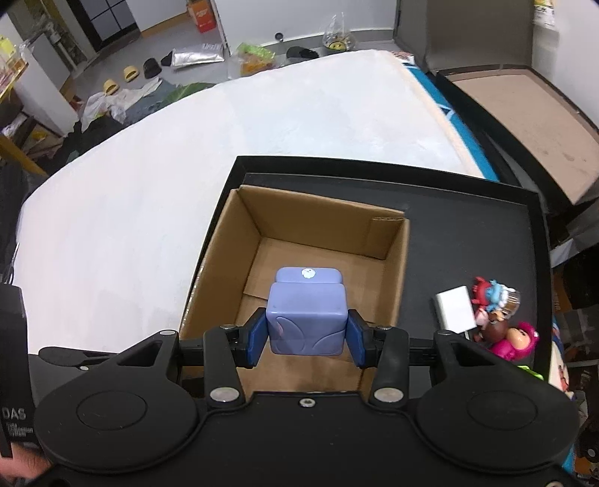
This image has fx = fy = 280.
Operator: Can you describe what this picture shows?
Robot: A black two-fingered gripper holds a small lavender object over an open cardboard box, with a dark tray and some toy figurines on a white-covered surface in a cluttered room.
Operator: What is the distance between the camera and the surface at (161, 243)?
Robot: The surface at (161, 243) has a depth from the camera of 34.7 centimetres.
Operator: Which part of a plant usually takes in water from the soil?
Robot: The roots usually take in water from the soil.
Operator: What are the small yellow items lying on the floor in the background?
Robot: They look like a pair of yellow slippers.
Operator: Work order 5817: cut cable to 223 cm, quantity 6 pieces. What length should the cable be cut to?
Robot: The cable should be cut to 223 cm.
Operator: Measure the open brown cardboard box seen at (396, 277) to the black tray seen at (467, 239), straight line.
Robot: The distance from the open brown cardboard box seen at (396, 277) to the black tray seen at (467, 239) is 16.4 centimetres.
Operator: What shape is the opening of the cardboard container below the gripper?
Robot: Roughly rectangular
Operator: How far back from the lens is the black tray seen at (467, 239)?
Robot: From the viewpoint of this photo, the black tray seen at (467, 239) is 30.0 centimetres away.
